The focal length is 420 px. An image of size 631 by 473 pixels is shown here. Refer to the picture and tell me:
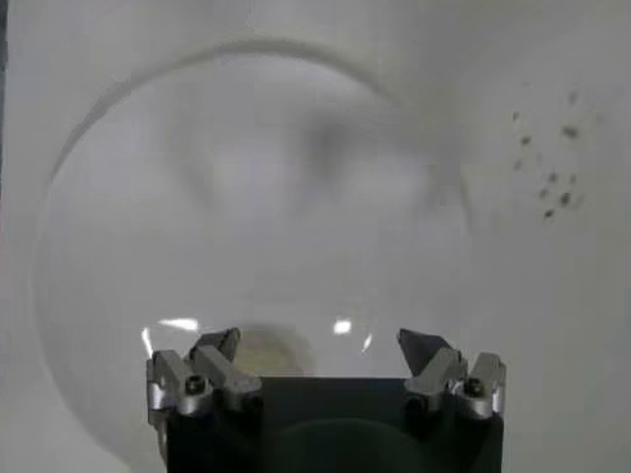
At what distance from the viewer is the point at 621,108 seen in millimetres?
366

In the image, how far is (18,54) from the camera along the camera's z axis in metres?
0.301

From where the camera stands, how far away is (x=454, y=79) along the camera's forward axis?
346 millimetres

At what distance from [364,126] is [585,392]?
0.973 feet

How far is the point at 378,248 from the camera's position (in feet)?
1.096

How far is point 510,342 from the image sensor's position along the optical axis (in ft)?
1.174

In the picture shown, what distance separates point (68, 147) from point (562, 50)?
1.326ft

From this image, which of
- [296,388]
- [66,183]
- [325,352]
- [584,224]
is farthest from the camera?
[584,224]

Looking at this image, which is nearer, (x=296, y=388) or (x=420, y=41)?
(x=296, y=388)

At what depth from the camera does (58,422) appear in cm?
30.7

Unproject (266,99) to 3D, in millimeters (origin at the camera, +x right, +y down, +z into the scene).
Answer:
(-36, -100, 308)

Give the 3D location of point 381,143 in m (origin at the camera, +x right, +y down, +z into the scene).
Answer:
(0.049, -0.070, 0.319)

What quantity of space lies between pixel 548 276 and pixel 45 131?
417 millimetres

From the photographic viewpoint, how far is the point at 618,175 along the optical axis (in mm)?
367

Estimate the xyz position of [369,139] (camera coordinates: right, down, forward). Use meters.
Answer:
(0.040, -0.073, 0.319)

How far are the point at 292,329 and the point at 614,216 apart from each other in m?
0.292

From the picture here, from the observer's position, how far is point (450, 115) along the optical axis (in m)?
0.346

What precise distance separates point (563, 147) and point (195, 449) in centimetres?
36.6

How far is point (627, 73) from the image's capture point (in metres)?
0.366

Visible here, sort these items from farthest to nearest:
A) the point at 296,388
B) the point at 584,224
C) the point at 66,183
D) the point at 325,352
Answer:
the point at 584,224 → the point at 325,352 → the point at 66,183 → the point at 296,388

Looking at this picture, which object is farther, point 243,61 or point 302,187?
point 302,187

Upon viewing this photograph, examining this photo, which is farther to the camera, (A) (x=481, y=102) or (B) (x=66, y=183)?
(A) (x=481, y=102)

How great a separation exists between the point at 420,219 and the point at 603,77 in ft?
0.672
